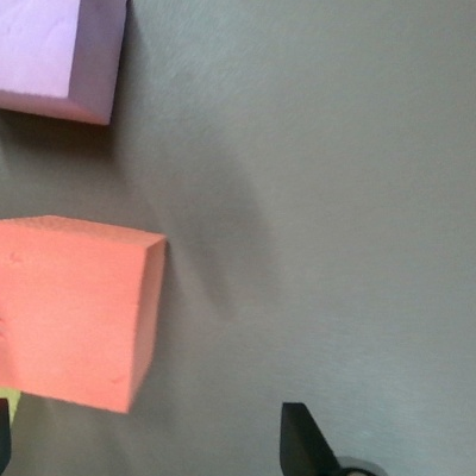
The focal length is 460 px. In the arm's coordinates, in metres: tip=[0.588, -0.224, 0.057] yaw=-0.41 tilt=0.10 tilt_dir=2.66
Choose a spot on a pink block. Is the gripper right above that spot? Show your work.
Pink block: pixel (17, 35)
Spot straight below the gripper: (167, 367)
Gap right in the picture ≈ -0.042 m
Gap up in the picture ≈ 0.138 m
Picture right, in the arm's axes = (cos(yaw), sin(yaw)) = (cos(-0.41), sin(-0.41)) = (0.917, -0.399)
Picture up, in the arm's axes = (-sin(yaw), cos(yaw)) = (0.399, 0.917)
Move = gap right · picture right + gap up · picture up = -0.042 · (0.917, -0.399) + 0.138 · (0.399, 0.917) = (0.017, 0.143) m
Goal = tip + move = (0.588, -0.224) + (0.017, 0.143) = (0.605, -0.081) m
Distance to move = √(0.017² + 0.143²) = 0.144 m
Lined up (within 0.02 m)? 0.144 ≥ 0.02, so no
